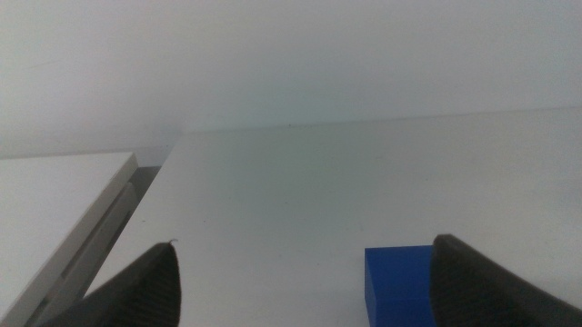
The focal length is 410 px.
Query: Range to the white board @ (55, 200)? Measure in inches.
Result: Roughly 19.6 inches.
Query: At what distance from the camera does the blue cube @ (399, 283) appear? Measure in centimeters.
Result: Roughly 27.5 centimeters.
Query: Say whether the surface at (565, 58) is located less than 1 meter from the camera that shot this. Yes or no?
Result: Yes.
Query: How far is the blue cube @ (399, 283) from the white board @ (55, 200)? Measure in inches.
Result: Roughly 16.6 inches.
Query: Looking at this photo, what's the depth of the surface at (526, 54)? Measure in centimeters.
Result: Roughly 56.9 centimeters.
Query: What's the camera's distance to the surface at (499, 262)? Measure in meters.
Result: Roughly 0.350 meters.
